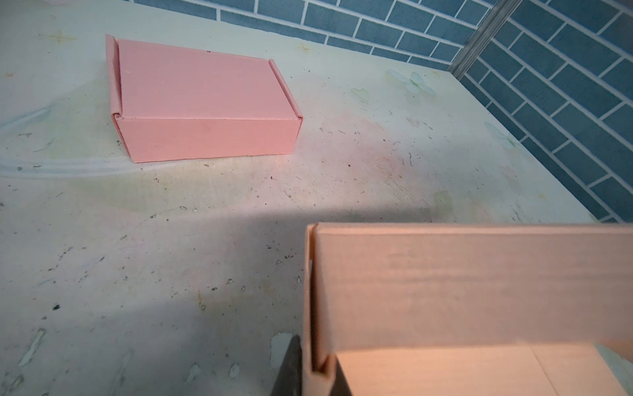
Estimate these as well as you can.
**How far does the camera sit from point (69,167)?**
around 0.17 meters

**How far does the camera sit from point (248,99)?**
around 0.21 meters

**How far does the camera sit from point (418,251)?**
around 0.07 meters

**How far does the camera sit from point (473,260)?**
around 0.07 meters

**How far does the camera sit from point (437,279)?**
around 0.07 meters

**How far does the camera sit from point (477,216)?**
around 0.30 meters

